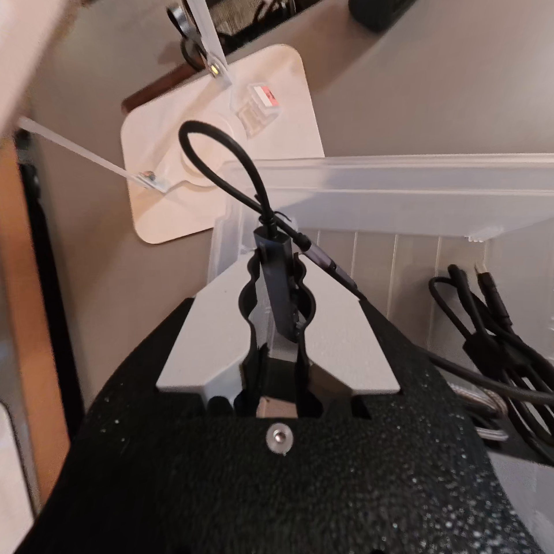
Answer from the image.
the point at (x=57, y=308) vs the white base plate at (x=168, y=192) depth delta	40 millimeters.
sensor-to-point at (x=56, y=145) distance	313 millimeters.
camera distance difference the point at (x=286, y=147) vs the point at (x=411, y=359)	162 millimeters.
nearer the camera, the slim dark hub at (x=277, y=287) or the point at (x=298, y=150)	The slim dark hub at (x=277, y=287).
3D dist the slim dark hub at (x=277, y=287) to the point at (x=298, y=150)	159 millimeters.
